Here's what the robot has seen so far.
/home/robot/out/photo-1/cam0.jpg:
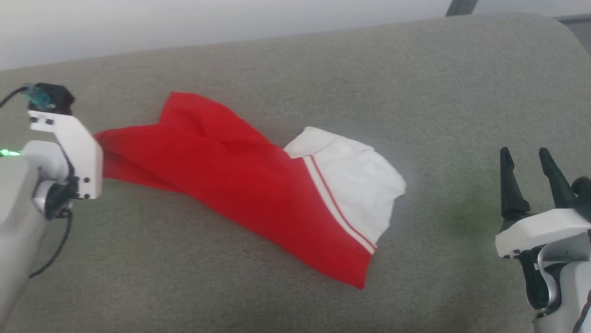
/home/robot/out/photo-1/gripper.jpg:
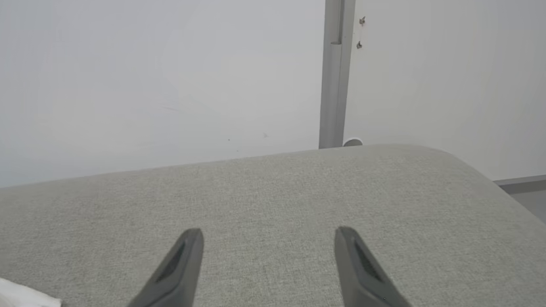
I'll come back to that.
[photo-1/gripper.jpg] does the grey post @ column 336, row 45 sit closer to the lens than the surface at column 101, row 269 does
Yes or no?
no
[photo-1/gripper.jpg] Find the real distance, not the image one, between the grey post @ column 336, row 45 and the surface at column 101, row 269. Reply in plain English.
Roughly 19.7 inches.
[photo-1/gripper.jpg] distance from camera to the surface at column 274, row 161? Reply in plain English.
Roughly 15.5 inches from the viewpoint.
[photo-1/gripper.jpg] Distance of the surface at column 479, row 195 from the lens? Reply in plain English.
Around 13.2 inches.
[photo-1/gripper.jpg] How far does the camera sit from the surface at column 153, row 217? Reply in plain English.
11.6 inches from the camera.
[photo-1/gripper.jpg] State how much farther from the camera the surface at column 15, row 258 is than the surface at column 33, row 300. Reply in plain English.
Something like 1.4 inches.
